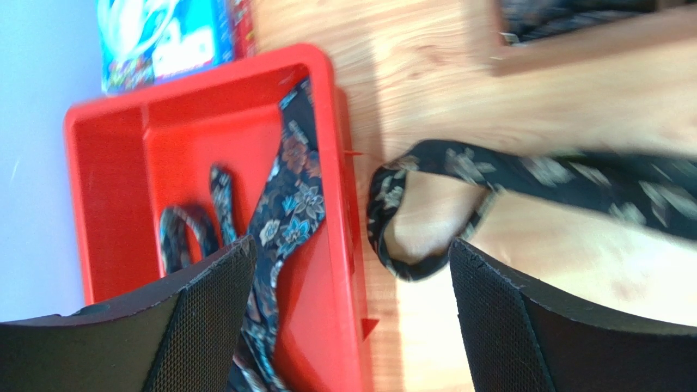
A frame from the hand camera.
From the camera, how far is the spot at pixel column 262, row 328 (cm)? 33.8 centimeters
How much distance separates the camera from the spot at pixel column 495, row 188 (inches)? 10.2 inches
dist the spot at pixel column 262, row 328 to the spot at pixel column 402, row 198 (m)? 0.182 meters
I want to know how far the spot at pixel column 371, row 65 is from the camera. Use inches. 12.0 inches
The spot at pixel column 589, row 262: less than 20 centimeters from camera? no
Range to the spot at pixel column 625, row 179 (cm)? 23.6 centimeters
